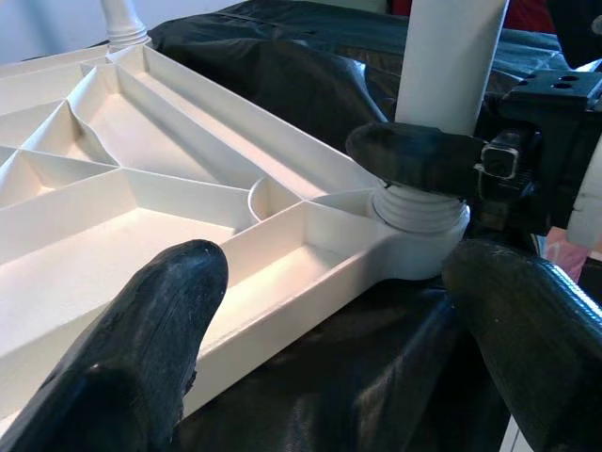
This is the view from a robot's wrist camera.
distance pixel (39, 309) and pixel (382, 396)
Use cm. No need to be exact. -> 17 cm
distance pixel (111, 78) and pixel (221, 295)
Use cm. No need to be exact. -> 40 cm
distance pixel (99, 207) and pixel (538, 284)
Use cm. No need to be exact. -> 24 cm
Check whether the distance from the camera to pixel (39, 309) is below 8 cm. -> nope
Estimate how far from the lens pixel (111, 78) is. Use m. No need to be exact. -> 0.40 m
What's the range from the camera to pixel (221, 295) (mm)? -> 97 mm
